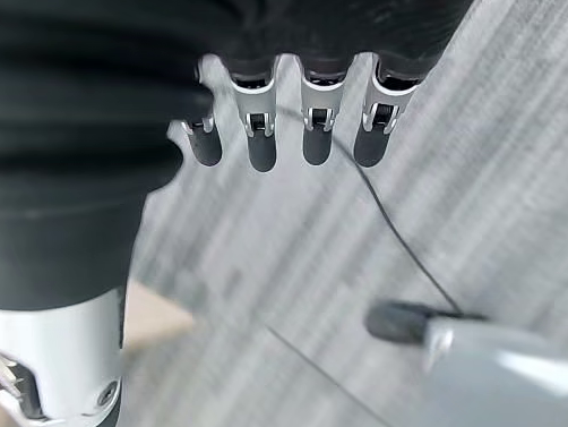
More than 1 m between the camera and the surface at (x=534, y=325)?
No.
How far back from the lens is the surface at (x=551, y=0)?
Approximately 0.547 m.
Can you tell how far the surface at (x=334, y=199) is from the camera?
Approximately 0.632 m.
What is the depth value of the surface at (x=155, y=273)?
Approximately 0.754 m.
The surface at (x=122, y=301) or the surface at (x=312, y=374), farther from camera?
The surface at (x=312, y=374).
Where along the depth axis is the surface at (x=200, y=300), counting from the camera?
Approximately 0.711 m.
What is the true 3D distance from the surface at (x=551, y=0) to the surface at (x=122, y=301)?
Approximately 0.697 m.
